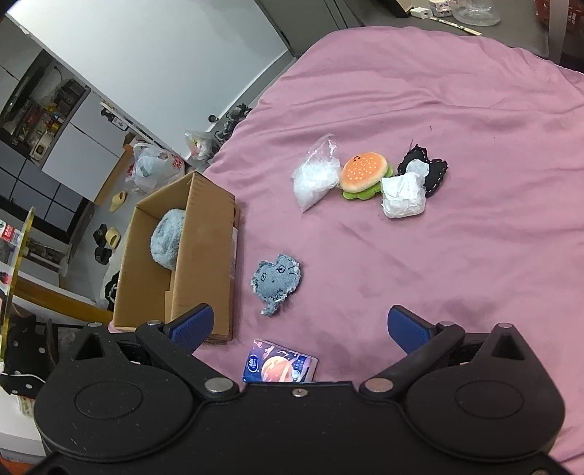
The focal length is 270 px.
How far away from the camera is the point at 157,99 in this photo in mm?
1022

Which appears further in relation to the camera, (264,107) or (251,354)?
(264,107)

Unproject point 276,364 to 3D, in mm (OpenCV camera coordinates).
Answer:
(-23, 118, 242)

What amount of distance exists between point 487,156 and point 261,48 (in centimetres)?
145.3

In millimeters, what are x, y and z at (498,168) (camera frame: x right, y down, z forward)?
(203, -74, 218)

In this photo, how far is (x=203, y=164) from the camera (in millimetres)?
1213

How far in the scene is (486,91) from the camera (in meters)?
0.253

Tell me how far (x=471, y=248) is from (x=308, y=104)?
1.025ft

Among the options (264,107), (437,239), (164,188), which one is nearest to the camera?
(437,239)

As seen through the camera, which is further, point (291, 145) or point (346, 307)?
point (291, 145)

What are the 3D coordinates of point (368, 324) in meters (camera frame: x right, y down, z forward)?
(0.062, 0.075, 0.233)

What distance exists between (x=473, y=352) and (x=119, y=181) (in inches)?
96.94

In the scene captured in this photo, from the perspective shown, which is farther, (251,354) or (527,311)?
(251,354)

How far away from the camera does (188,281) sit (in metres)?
0.264

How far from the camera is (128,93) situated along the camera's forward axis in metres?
0.906

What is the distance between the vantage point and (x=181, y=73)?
3.379 ft

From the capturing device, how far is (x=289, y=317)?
278 mm

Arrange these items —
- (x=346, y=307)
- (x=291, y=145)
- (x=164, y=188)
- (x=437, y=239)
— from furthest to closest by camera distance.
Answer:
(x=291, y=145)
(x=164, y=188)
(x=346, y=307)
(x=437, y=239)

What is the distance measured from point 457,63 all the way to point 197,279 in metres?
0.453

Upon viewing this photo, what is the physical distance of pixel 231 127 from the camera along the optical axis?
110.5 cm

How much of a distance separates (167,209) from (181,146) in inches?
40.94

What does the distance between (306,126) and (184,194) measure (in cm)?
19.8

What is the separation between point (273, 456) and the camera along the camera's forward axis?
36 mm
